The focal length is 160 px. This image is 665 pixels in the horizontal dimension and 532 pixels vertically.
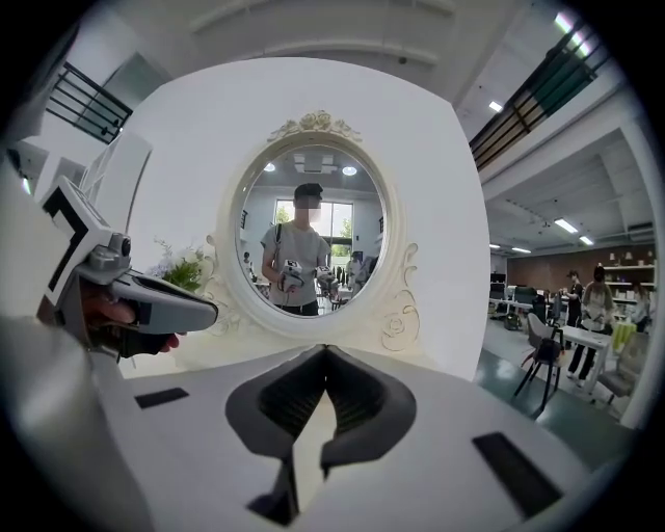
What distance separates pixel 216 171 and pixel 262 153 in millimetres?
164

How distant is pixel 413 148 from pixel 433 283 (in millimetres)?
453

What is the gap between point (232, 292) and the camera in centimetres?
39.3

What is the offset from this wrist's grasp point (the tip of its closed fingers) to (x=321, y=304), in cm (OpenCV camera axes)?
(-1.6, 5.0, 32.0)

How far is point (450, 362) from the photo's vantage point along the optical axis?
408 mm

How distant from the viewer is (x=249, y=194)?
43.2 centimetres

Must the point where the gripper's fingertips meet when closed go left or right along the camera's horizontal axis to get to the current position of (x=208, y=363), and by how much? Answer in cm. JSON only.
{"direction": "left", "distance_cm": 28.4}

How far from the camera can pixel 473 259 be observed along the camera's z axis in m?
0.427

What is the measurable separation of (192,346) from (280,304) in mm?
290

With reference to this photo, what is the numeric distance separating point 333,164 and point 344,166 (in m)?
0.036

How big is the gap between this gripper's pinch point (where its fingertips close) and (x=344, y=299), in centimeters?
32.8

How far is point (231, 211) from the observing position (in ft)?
1.319

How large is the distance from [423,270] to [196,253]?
0.676 m

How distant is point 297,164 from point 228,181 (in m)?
0.224

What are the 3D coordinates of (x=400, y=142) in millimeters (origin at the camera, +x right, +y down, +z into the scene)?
(236, -419, 415)

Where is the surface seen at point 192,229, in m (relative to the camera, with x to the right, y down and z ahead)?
(-0.432, -0.122, 0.392)

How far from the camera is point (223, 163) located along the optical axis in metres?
0.396

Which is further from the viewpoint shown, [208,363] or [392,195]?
[392,195]

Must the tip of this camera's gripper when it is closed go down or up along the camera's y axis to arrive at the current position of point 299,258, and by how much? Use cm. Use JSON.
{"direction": "up", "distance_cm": 8.0}

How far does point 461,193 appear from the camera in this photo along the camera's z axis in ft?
1.416

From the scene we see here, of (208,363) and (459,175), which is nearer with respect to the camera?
(208,363)

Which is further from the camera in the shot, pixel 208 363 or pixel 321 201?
pixel 321 201

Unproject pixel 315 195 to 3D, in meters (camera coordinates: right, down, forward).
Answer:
(-0.044, -0.217, 0.444)

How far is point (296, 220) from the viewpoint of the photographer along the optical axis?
1.450 ft

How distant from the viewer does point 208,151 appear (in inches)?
15.41
